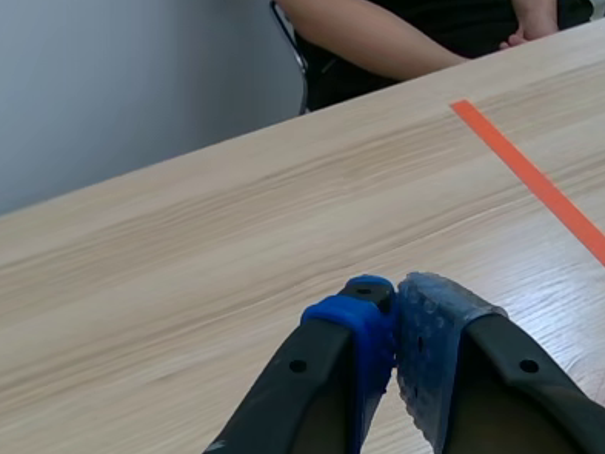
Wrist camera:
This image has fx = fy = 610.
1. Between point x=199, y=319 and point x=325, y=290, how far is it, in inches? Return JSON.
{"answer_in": 3.9}
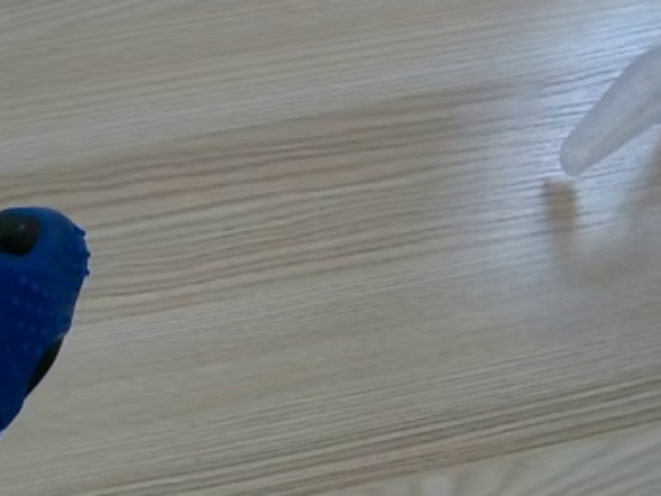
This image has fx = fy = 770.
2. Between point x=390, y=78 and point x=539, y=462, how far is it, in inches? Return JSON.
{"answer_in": 7.2}
